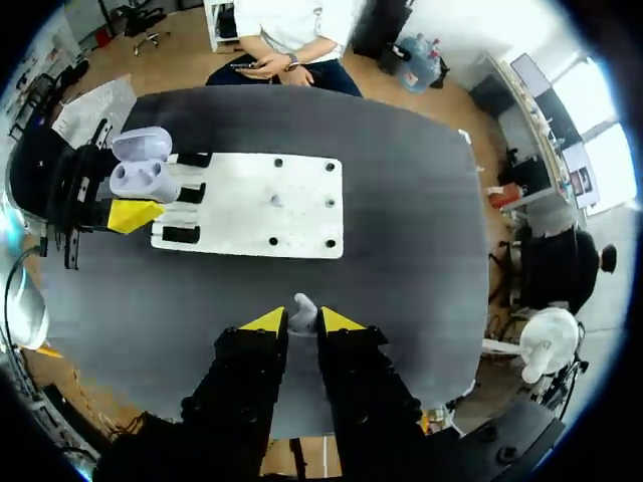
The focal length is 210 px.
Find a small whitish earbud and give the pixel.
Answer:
[303,304]

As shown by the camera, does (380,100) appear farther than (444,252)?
Yes

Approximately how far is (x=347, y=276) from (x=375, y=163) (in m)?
0.202

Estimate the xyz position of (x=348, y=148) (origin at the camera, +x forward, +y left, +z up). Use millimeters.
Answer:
(346, -67, 150)

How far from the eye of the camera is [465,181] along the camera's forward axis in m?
0.386

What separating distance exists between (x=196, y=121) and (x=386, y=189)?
370 mm

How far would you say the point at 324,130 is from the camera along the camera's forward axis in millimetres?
346

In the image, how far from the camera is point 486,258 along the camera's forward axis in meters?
0.361

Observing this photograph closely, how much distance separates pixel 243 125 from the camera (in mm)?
327

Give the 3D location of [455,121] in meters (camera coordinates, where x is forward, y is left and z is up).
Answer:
(1.500, -1.429, 1.111)

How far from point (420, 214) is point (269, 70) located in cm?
56.4

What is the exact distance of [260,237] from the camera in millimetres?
293

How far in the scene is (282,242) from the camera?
11.65 inches

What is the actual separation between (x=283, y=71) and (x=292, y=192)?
54.6cm

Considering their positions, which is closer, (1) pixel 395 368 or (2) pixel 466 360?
(1) pixel 395 368

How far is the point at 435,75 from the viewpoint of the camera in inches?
46.22

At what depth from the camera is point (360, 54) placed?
147.2cm

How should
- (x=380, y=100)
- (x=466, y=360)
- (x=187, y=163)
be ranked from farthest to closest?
1. (x=380, y=100)
2. (x=466, y=360)
3. (x=187, y=163)
